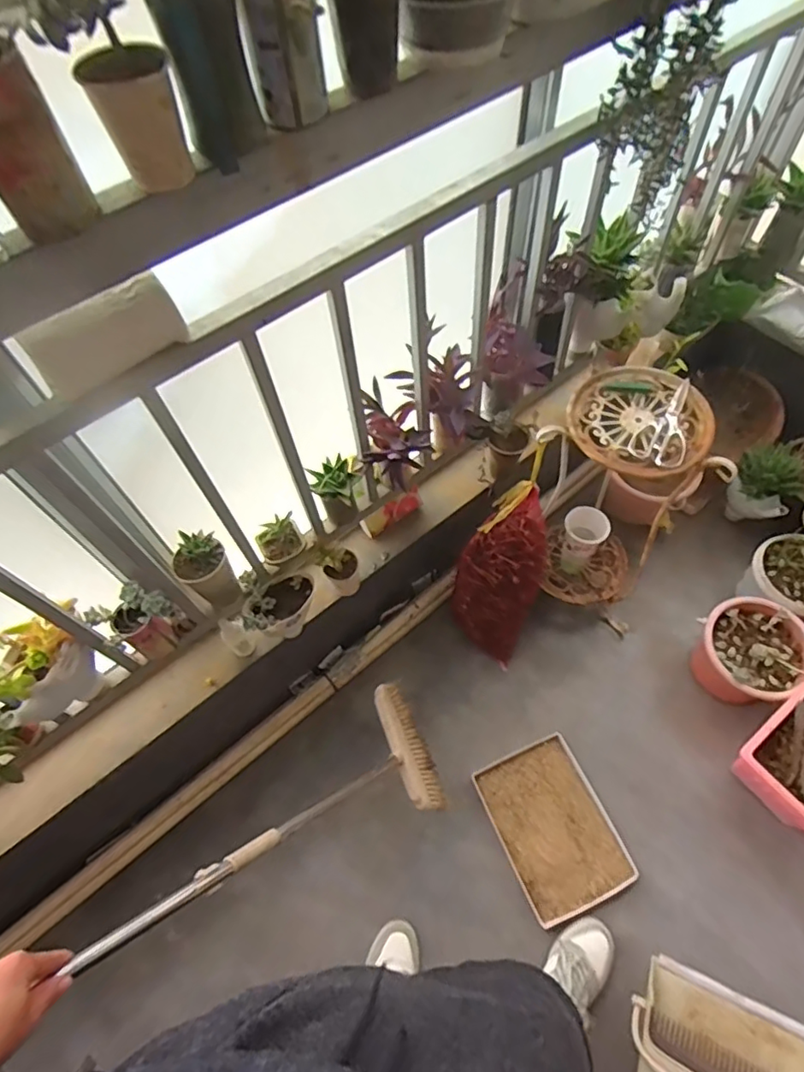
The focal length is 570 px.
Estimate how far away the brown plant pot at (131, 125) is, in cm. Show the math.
Edge pixels: (115, 45), (154, 193)
Actual span ≈ 12.6 cm
Span in pixels = √((154 − 115)² + (193 − 45)²) = 153 px
Depth = focal length × actual span ÷ span in pixels = 570 × 12.6 ÷ 153 = 46.9 cm
